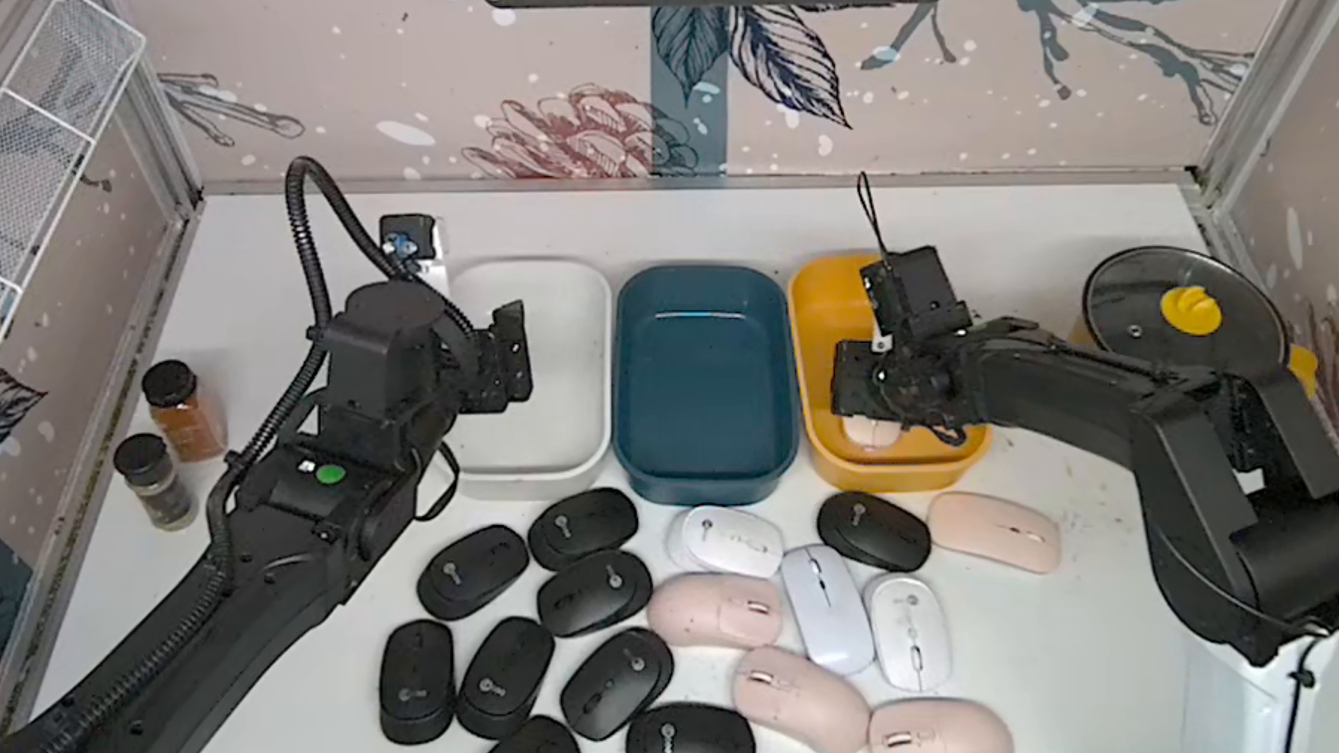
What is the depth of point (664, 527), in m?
0.96
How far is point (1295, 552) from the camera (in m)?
0.54
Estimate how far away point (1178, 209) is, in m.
1.22
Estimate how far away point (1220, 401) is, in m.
0.59
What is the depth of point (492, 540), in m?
0.94
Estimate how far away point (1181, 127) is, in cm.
122.3
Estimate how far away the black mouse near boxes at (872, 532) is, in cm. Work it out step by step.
Actual size ~ 10.6 cm
Opposite edges: (815, 507), (929, 557)
Apparent size = sqrt((929 - 815)**2 + (557 - 507)**2) = 124 px
Focal length ~ 1080 px
Depth = focal length * actual size / apparent size = 1080 * 10.6 / 124 = 92.3 cm
